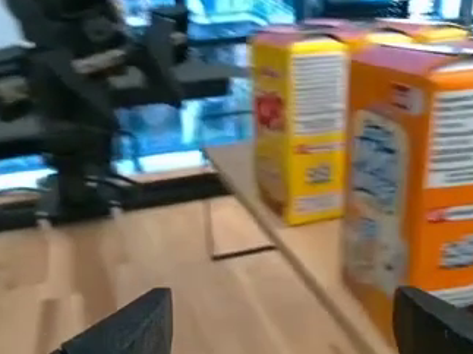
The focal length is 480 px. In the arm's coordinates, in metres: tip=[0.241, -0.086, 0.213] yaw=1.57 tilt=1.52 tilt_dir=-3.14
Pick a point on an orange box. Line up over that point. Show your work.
Orange box: at (437, 94)
Where the gripper would land: below the picture
Gap right in the picture ≈ 0.057 m
Gap up in the picture ≈ 0.075 m
Picture right, in the arm's axes = (cos(yaw), sin(yaw)) = (cos(1.57), sin(1.57)) = (0.001, 1.000)
Picture up, in the arm's axes = (-sin(yaw), cos(yaw)) = (-1.000, 0.001)
Move = gap right * picture right + gap up * picture up = 0.057 * (0.001, 1.000) + 0.075 * (-1.000, 0.001) = (-0.075, 0.057) m
Goal = tip + move = (0.241, -0.086) + (-0.075, 0.057) = (0.166, -0.029) m
Length of the move = sqrt((-0.075)^2 + 0.057^2) = 0.094 m
Lined up before moving (within 0.02 m)? 0.094 >= 0.02, so no
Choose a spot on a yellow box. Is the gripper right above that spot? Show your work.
Yellow box: at (298, 53)
Where the gripper would land: below the picture
Gap right in the picture ≈ 0.023 m
Gap up in the picture ≈ 0.211 m
Picture right, in the arm's axes = (cos(yaw), sin(yaw)) = (cos(1.57), sin(1.57)) = (0.001, 1.000)
Picture up, in the arm's axes = (-sin(yaw), cos(yaw)) = (-1.000, 0.001)
Move = gap right * picture right + gap up * picture up = 0.023 * (0.001, 1.000) + 0.211 * (-1.000, 0.001) = (-0.211, 0.023) m
Goal = tip + move = (0.241, -0.086) + (-0.211, 0.023) = (0.030, -0.063) m
Length of the move = sqrt((-0.211)^2 + 0.023^2) = 0.212 m
Lined up (within 0.02 m)? 0.212 >= 0.02, so no
